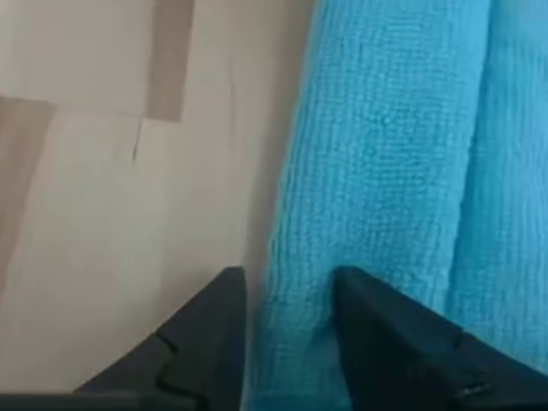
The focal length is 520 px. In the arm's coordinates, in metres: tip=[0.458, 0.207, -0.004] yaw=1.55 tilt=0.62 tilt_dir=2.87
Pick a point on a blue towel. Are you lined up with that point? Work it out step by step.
Blue towel: pixel (513, 176)
Spot straight below the gripper: (292, 284)
Error right in the image: about 0.050 m
Error up in the image: about 0.024 m
Image right, in the arm's axes = (cos(yaw), sin(yaw)) = (cos(1.55), sin(1.55)) = (0.021, 1.000)
Image up, in the arm's axes = (-sin(yaw), cos(yaw)) = (-1.000, 0.021)
Move = error right * image right + error up * image up = 0.050 * (0.021, 1.000) + 0.024 * (-1.000, 0.021) = (-0.023, 0.051) m
Target = tip + move = (0.458, 0.207) + (-0.023, 0.051) = (0.435, 0.258) m
Length of the move = sqrt((-0.023)^2 + 0.051^2) = 0.056 m
Lined up (within 0.02 m)? 0.056 >= 0.02, so no
